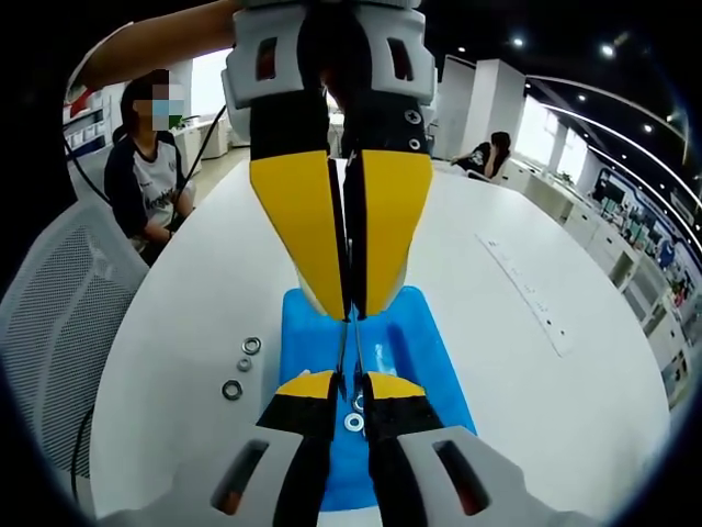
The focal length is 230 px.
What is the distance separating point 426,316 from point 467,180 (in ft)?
2.581

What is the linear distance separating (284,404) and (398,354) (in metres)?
0.154

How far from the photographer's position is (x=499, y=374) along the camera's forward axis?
0.195 m

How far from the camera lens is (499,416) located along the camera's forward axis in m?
0.158

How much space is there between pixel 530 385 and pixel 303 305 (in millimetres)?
264

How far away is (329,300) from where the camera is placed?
0.063 meters

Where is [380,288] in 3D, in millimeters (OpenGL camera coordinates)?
(8, -6, -66)

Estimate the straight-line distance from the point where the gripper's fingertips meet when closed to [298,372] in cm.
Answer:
8.1

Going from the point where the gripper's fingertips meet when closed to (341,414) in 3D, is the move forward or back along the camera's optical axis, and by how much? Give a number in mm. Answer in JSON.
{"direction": "forward", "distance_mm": 33}

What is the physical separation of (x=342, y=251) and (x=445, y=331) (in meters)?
0.218

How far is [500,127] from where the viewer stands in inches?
116.24

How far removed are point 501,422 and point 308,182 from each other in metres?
0.250

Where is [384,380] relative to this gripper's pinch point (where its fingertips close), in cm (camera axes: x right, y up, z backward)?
(0.9, 1.4, 3.4)

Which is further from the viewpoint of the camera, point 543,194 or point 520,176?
point 520,176

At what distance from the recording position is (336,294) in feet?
0.207

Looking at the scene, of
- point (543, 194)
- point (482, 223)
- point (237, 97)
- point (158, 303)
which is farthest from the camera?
point (543, 194)

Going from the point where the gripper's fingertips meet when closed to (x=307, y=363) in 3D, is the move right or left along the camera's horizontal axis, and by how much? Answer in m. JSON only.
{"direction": "left", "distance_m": 0.044}

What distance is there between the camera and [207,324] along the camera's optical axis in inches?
8.06

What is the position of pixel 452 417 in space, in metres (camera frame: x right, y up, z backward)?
(0.069, -0.105, -0.127)

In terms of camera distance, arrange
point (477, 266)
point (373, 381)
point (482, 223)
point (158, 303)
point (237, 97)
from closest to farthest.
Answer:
point (237, 97), point (373, 381), point (158, 303), point (477, 266), point (482, 223)

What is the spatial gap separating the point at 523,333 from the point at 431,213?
12.14 inches

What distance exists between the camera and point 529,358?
0.209 meters

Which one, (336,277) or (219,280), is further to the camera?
(219,280)

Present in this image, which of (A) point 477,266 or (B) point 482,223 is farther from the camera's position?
(B) point 482,223

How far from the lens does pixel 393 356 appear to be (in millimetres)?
206

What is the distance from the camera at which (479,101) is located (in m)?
2.898

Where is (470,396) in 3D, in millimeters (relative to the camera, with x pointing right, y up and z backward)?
(112, -123, -177)
